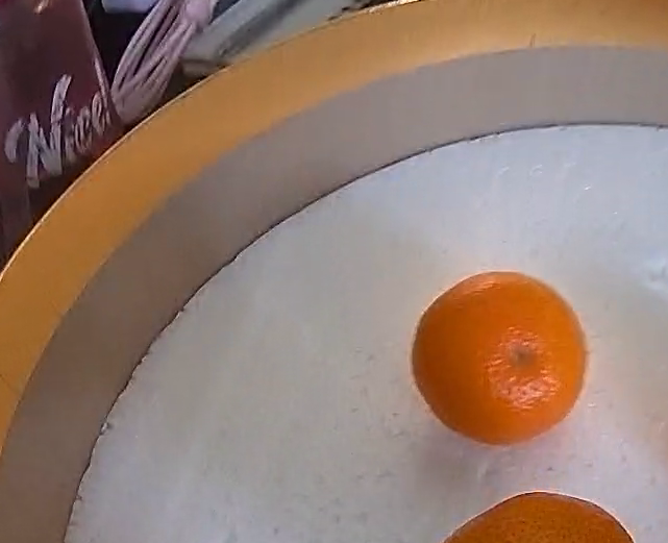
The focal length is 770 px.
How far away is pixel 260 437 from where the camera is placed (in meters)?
0.220

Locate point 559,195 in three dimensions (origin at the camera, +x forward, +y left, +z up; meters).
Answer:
(0.269, -0.079, 0.028)

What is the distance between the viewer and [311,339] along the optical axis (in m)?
0.242

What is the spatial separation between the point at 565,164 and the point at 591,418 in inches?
4.45

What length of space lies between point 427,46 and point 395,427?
13.6cm

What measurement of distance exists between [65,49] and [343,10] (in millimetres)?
205

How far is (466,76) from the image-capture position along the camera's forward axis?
0.280 m

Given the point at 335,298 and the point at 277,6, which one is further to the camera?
the point at 277,6

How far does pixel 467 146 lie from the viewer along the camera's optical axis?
0.971 ft

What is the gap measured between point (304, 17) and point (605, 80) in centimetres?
19.4

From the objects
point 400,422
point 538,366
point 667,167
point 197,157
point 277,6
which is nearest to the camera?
point 538,366

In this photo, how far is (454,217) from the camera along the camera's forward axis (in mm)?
270

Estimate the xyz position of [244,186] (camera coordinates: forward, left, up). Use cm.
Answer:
(26.4, 3.1, 2.9)

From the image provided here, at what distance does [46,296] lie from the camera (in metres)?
0.205

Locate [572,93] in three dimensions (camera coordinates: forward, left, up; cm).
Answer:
(28.5, -8.8, 7.1)

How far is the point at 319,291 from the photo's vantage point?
256mm

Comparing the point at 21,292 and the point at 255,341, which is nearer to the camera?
the point at 21,292

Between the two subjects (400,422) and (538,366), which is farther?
(400,422)

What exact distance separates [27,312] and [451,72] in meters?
0.167

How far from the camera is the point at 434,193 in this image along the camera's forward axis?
0.920 ft

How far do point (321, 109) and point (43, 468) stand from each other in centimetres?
14.7

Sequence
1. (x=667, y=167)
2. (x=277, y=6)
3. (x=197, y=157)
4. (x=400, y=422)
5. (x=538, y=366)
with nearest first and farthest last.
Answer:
(x=538, y=366)
(x=400, y=422)
(x=197, y=157)
(x=667, y=167)
(x=277, y=6)

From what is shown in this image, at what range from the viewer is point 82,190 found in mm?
213
